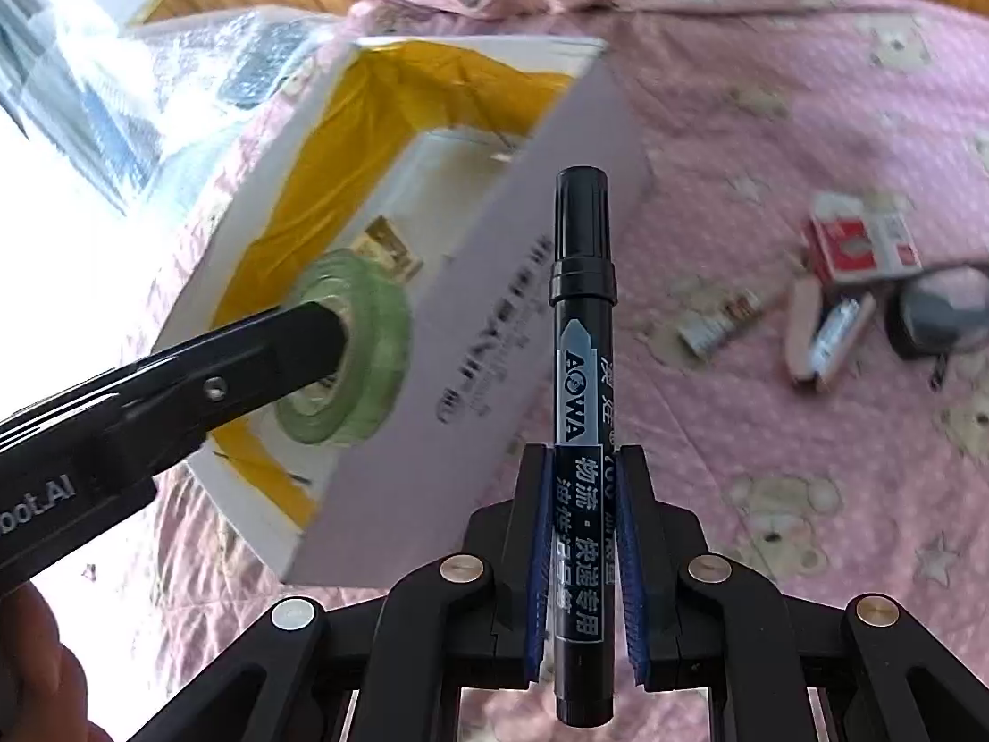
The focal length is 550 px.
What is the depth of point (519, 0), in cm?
47.0
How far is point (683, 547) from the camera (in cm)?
8.8
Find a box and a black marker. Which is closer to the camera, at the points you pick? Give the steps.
Box: at (327, 515), depth ~ 20.3 cm
Black marker: at (581, 289), depth ~ 12.5 cm
Depths: 12.5 < 20.3
Closer to the camera: black marker
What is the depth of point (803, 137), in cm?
33.4
